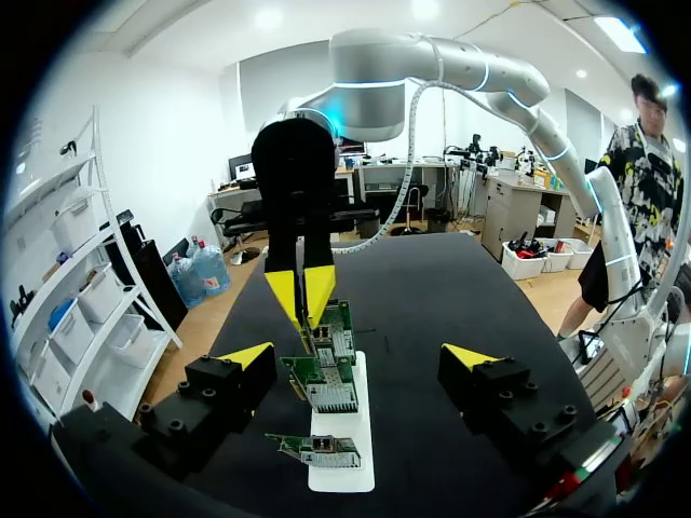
Input: How much distance separates the camera from the cards at (325, 382)? In centimeters, please.
Output: 20.5 cm
Input: Which has more distance from the camera: the surface at (444, 114) or the surface at (404, 326)?
Output: the surface at (444, 114)
Input: Please tell me the depth of the surface at (263, 349) as seen from the camera. In centimeters, please.
Output: 9.4 cm
Input: The surface at (431, 122) or the surface at (249, 292): which one is farther away from the camera?
Output: the surface at (431, 122)
Input: Guess how far the surface at (471, 131) is from the lens. In centimeters, please.
Output: 235.3 cm
Input: Tell me the distance from the viewpoint to the surface at (319, 442). In centimeters, please.
Output: 12.0 cm
